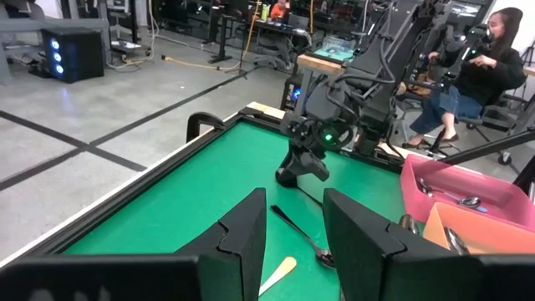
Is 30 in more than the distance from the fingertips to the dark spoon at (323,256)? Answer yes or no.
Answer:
Yes
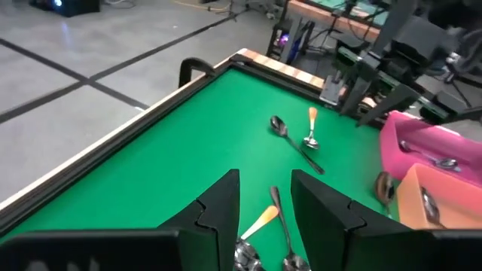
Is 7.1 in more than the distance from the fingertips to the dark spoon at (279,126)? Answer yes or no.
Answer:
No
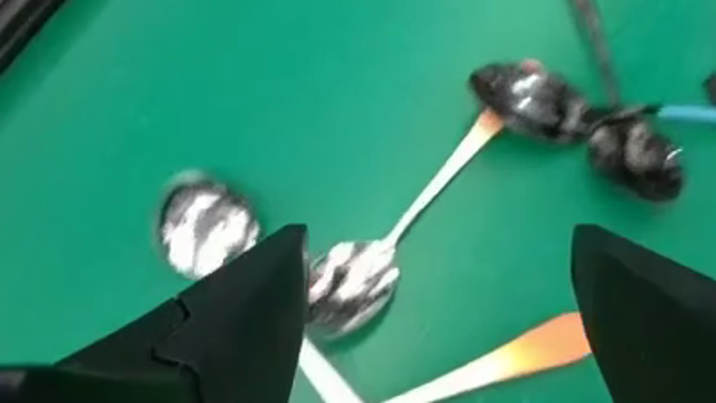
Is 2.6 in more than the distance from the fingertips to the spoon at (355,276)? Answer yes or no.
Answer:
No
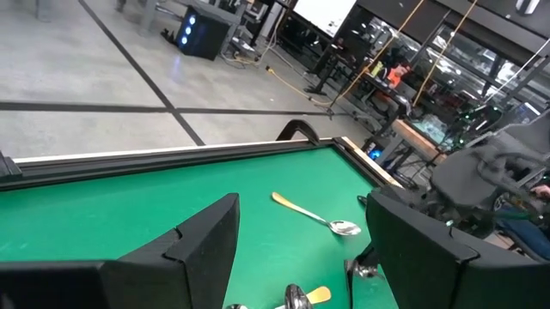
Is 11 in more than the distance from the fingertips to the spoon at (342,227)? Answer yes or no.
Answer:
No
